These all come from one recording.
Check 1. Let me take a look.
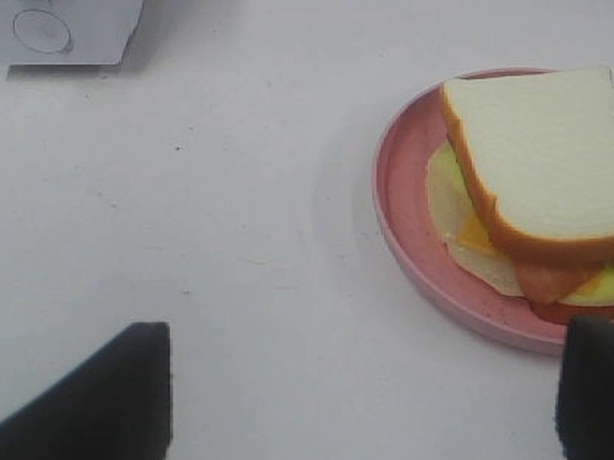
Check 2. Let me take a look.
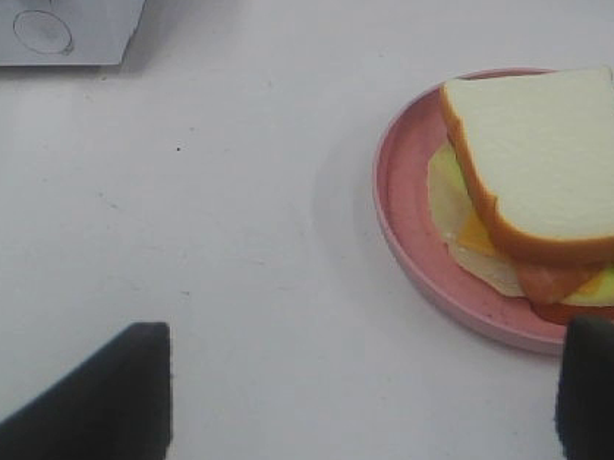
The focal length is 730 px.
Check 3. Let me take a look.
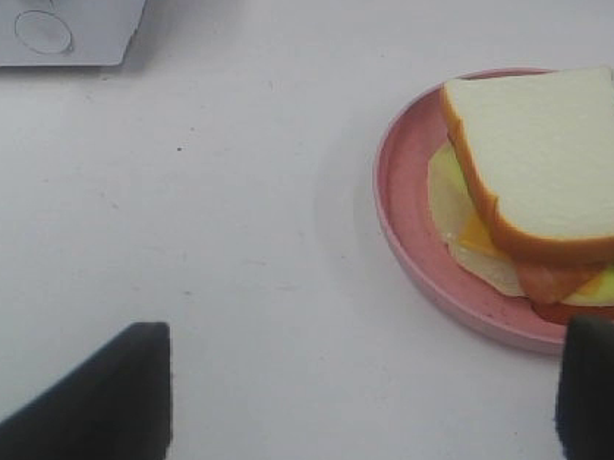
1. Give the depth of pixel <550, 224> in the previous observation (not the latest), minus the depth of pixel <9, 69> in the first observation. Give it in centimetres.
-16.4 cm
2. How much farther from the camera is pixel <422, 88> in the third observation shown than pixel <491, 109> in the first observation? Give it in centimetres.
9.2 cm
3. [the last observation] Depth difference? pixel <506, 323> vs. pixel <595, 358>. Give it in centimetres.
roughly 28.7 cm
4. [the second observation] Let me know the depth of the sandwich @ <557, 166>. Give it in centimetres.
roughly 39.6 cm
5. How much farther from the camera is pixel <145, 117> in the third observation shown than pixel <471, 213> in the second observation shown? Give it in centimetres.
9.2 cm
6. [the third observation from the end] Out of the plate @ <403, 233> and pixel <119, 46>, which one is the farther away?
pixel <119, 46>
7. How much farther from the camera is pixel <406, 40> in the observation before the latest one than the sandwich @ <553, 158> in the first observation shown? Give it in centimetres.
15.0 cm
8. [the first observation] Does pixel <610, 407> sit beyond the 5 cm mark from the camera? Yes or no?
yes
